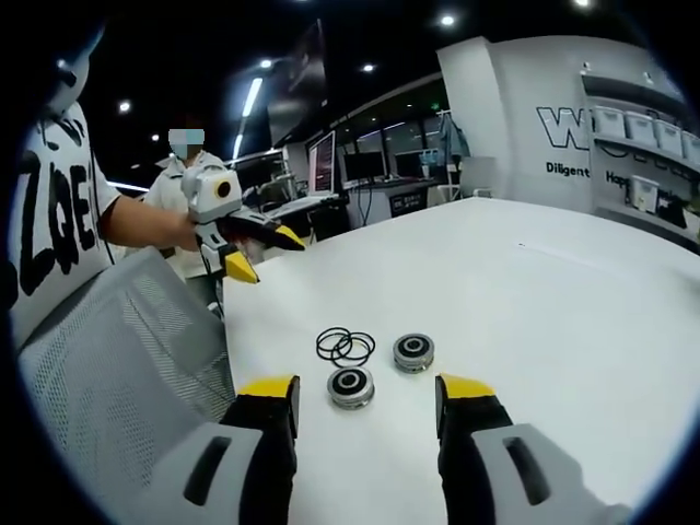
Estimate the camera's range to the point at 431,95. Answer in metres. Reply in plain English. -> Somewhere near 2.83 m.
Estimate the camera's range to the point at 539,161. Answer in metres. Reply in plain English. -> Somewhere near 1.77 m.
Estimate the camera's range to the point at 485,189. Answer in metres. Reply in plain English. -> Somewhere near 2.13 m.
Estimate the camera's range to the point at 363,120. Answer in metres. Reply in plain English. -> Somewhere near 4.06 m.
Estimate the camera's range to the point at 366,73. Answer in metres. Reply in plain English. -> Somewhere near 2.82 m.
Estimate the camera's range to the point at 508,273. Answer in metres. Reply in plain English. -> Somewhere near 0.34 m.
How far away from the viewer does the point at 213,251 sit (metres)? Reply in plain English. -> 0.24 m.
